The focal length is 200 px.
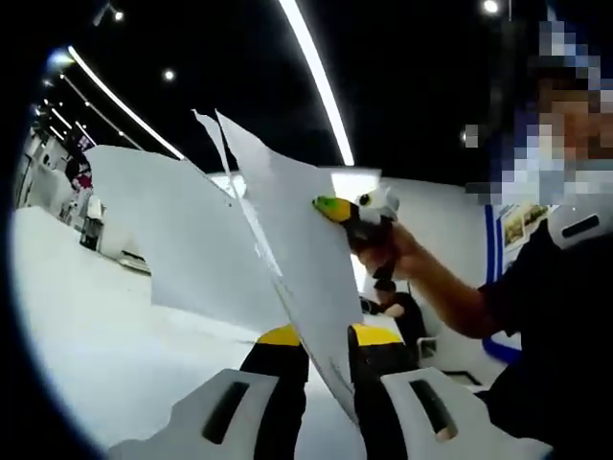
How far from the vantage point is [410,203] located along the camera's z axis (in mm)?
2660

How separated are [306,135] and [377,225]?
9.545 feet

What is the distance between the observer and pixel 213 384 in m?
0.049

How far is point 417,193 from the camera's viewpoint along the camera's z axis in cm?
267.1

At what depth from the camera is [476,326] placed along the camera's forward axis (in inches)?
11.09

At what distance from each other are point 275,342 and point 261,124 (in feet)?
10.174

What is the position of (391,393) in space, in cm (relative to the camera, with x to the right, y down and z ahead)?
(2.3, 5.4, 4.8)

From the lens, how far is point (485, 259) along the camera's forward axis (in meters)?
2.022

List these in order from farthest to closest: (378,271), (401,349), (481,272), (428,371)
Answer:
(481,272) → (378,271) → (401,349) → (428,371)

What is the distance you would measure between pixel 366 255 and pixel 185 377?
0.315 meters

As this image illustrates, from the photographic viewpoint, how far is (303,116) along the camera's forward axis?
2.444m

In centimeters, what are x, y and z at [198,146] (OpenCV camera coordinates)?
(-232.6, -158.1, 300.0)

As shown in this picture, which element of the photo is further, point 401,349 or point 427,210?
point 427,210

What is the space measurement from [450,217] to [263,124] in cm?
299.0

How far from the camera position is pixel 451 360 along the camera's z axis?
172.7 cm

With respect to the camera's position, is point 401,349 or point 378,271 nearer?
point 401,349

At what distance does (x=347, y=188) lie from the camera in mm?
2313

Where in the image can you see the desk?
(86, 327)
